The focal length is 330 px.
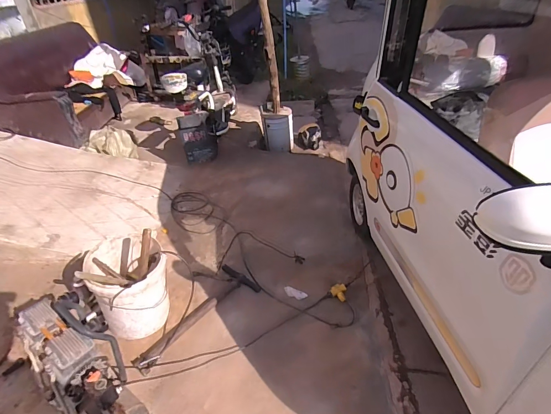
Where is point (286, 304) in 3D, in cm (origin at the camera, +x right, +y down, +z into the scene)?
(5.6, 48.3, 165.5)

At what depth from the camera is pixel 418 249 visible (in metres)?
1.212

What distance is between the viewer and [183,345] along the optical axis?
4.633 ft

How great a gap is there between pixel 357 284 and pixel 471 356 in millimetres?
837

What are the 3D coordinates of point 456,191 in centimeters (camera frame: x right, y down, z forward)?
(53.4, -4.7, 98.4)

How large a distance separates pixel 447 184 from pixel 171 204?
1.708 metres

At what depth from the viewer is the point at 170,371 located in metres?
1.343

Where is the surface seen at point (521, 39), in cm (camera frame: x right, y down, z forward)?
(130.4, -88.6, 176.0)

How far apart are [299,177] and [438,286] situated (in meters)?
1.562

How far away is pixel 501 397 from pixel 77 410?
1.266 meters

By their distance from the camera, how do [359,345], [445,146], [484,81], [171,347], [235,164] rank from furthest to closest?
1. [235,164]
2. [484,81]
3. [359,345]
4. [171,347]
5. [445,146]

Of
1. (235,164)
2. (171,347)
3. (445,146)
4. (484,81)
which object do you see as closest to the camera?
(445,146)

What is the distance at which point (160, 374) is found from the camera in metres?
1.322

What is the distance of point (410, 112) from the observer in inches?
46.55

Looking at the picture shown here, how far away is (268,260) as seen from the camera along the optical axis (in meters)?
1.871

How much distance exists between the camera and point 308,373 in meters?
1.406

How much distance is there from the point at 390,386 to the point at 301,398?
0.400 meters

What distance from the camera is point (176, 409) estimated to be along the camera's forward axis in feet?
4.069

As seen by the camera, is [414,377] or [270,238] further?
[270,238]

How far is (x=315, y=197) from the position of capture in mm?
2391

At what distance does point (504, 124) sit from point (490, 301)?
81.8 cm

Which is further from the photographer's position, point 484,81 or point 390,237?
point 484,81

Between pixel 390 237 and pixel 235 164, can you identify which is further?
pixel 235 164
